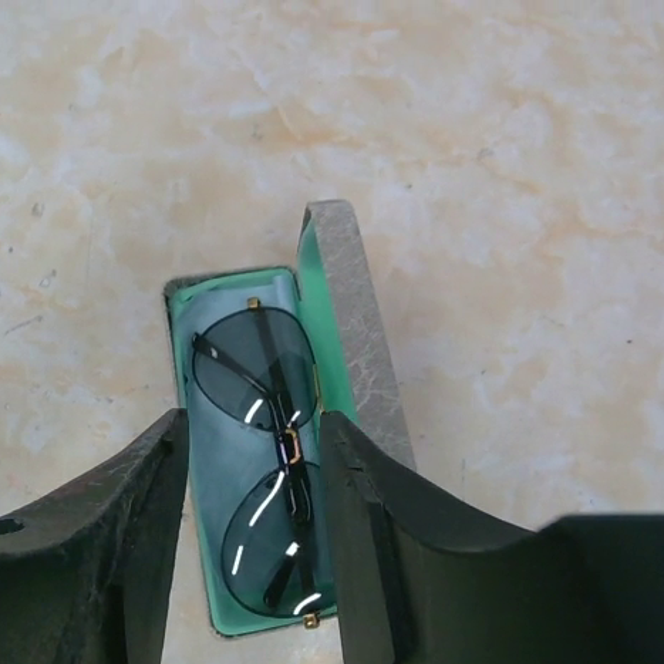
The along-axis distance from the fingertips to the open grey case at pixel x=351, y=304 works out to 6 cm.
To bring the tool in line with the open grey case at pixel x=351, y=304, nudge it right.
